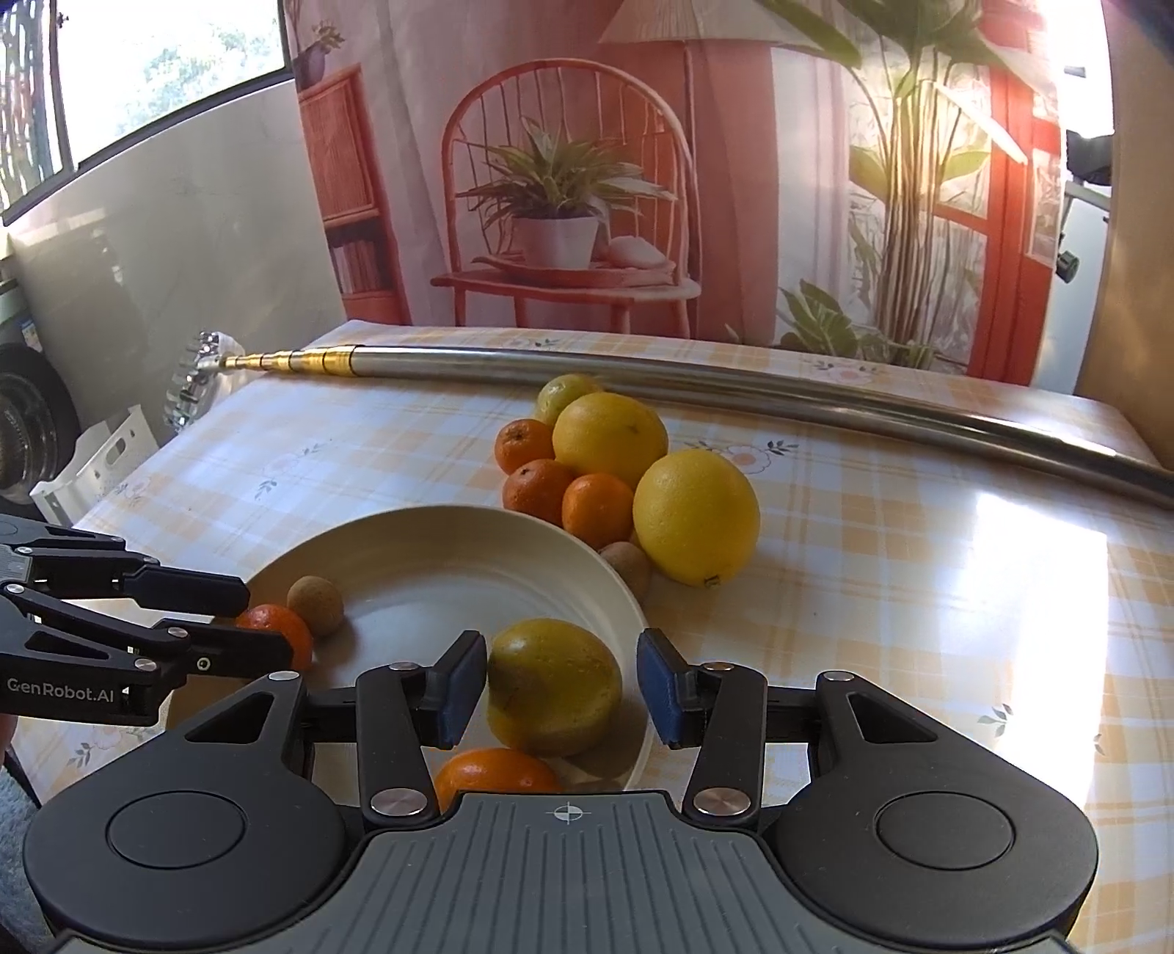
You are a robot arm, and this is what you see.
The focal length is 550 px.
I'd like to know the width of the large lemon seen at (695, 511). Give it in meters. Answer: Around 0.053 m, I'd say.
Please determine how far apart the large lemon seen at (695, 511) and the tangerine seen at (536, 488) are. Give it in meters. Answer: roughly 0.084 m
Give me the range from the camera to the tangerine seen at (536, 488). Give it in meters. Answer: It's 0.265 m away.
